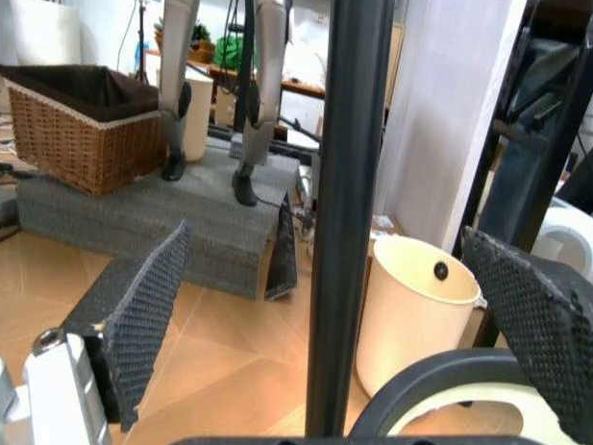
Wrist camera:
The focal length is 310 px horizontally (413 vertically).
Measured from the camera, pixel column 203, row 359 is 69.7 cm away.
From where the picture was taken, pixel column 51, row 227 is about 92.8 cm away.
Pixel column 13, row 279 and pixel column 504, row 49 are 121.4 cm apart.
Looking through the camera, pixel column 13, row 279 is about 77.6 cm away.
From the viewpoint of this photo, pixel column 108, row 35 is 247.8 cm away.
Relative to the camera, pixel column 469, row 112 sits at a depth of 70.8 cm.
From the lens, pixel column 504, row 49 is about 63.5 cm away.
